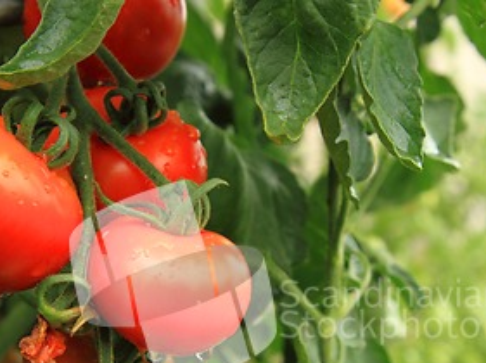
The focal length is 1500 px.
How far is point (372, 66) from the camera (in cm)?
59.7
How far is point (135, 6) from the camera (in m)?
0.64
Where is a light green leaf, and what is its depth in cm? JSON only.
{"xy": [393, 90], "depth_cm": 59.6}
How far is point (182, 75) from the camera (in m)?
0.77
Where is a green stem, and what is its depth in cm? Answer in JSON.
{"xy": [111, 133], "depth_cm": 59.3}
